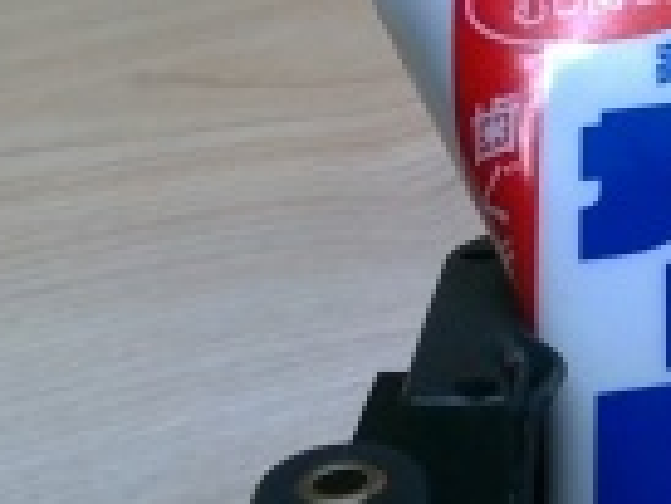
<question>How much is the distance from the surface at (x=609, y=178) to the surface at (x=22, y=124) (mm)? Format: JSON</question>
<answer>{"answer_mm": 188}</answer>
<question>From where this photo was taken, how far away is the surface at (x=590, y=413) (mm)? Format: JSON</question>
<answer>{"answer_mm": 80}</answer>
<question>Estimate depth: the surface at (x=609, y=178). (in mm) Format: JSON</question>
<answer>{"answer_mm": 78}</answer>
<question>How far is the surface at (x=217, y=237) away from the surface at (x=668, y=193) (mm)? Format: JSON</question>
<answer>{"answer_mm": 160}</answer>
